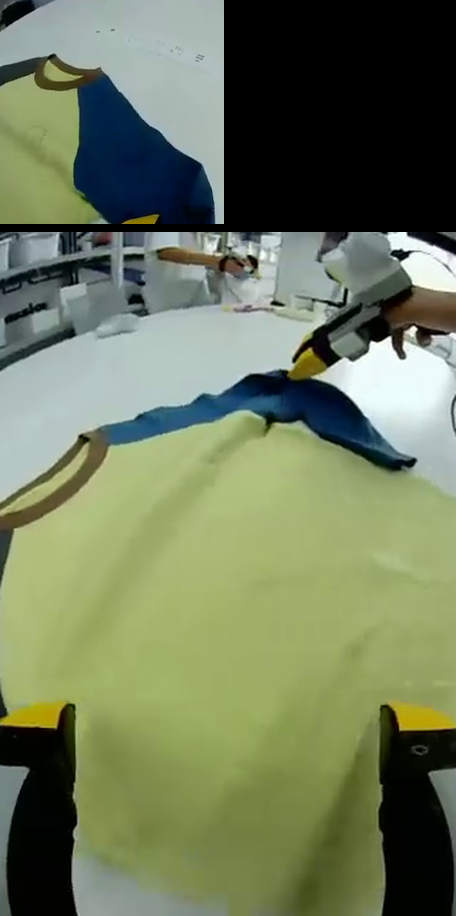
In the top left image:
Of the surface at (110,44) and the blue sleeve at (155,185), the one in front from the camera's view is the blue sleeve at (155,185).
Of the surface at (96,41) and the surface at (81,173), the one in front from the camera's view is the surface at (81,173).
Of the surface at (192,23) and the surface at (34,185), the one in front from the camera's view is the surface at (34,185).
Of the surface at (113,137) and the surface at (194,192), the one in front from the camera's view is the surface at (194,192).
Straight-line distance, the blue sleeve at (155,185) to the surface at (96,41): 30.5 cm.
distance from the surface at (81,173) to the surface at (110,44) is roughly 25.3 cm
